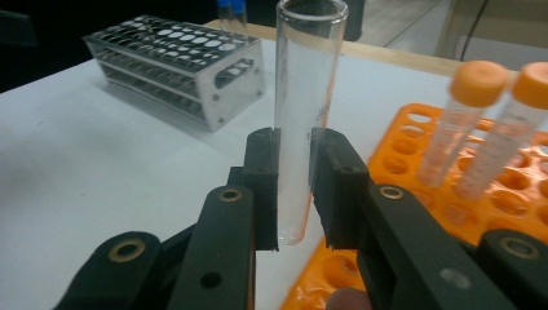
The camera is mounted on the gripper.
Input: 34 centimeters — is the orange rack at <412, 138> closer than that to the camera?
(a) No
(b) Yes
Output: b
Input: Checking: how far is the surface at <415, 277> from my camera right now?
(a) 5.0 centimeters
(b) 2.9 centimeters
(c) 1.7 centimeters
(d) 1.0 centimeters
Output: a
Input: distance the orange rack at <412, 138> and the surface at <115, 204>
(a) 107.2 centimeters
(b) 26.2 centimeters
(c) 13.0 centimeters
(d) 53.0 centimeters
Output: b
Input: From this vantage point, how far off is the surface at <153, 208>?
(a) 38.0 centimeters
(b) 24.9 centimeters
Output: b
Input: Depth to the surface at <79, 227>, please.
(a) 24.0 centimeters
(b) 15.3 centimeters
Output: a
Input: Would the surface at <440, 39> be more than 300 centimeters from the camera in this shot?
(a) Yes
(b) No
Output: b
